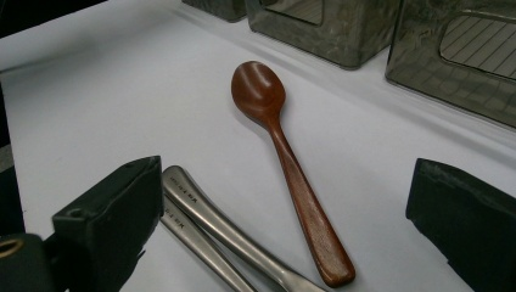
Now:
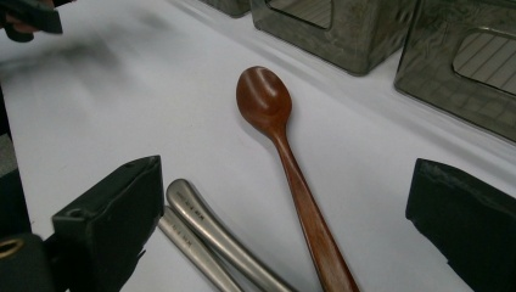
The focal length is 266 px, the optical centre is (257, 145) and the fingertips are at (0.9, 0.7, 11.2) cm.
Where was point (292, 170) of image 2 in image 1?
[285, 154]
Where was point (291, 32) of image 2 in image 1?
[285, 32]
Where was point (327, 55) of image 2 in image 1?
[321, 52]
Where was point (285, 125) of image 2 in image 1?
[279, 114]
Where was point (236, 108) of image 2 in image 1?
[231, 100]
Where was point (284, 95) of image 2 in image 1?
[278, 87]
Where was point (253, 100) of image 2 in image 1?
[247, 92]
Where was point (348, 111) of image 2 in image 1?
[341, 101]
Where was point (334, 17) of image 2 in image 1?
[324, 14]
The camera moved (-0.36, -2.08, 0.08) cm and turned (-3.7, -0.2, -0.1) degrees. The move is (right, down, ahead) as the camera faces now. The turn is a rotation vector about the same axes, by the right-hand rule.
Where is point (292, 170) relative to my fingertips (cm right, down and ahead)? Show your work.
In image 1: (285, 154)
Lens distortion: small
Without the rotation = (285, 154) rotated by (3.7, 0.2, 0.1) degrees = (286, 137)
Parallax in y = 137 - 170 = -33 px
Pixels from centre = 137 - 145 = -8 px
Depth = (focal length × move down - pixels from centre × move ahead) / parallax = (266 × (-2.08) - (-8) × 0.08) / (-33) = (-553.28 - (-0.64)) / (-33) = -552.64 / (-33) = 16.7 cm
Right of the camera = (x - centre x) × depth / focal length = (292 - 257) × 16.7 / 266 = 2.2 cm
Down from the camera = (y - centre y) × depth / focal length = (170 - 145) × 16.7 / 266 = 1.6 cm
Offset = (right, down, depth) - fingertips = (2.2, 1.6, 16.7) - (0.9, 0.7, 11.2) = (1.3, 0.9, 5.5) cm
Would the fingertips close on that exact spot? no
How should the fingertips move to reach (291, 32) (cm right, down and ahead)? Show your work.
In image 1: (285, 32)
Lens distortion: small
Without the rotation = (285, 32) rotated by (3.7, 0.2, 0.1) degrees = (287, 11)
Parallax in y = 11 - 32 = -21 px
Pixels from centre = 11 - 145 = -134 px
Depth = (focal length × move down - pixels from centre × move ahead) / parallax = (266 × (-2.08) - (-134) × 0.08) / (-21) = (-553.28 - (-10.72)) / (-21) = -542.56 / (-21) = 25.8 cm
Right of the camera = (x - centre x) × depth / focal length = (291 - 257) × 25.8 / 266 = 3.3 cm
Down from the camera = (y - centre y) × depth / focal length = (32 - 145) × 25.8 / 266 = -11.0 cm
Offset = (right, down, depth) - fingertips = (3.3, -11.0, 25.8) - (0.9, 0.7, 11.2) = (2.4, -11.7, 14.6) cm
Would the fingertips close on that exact spot? no
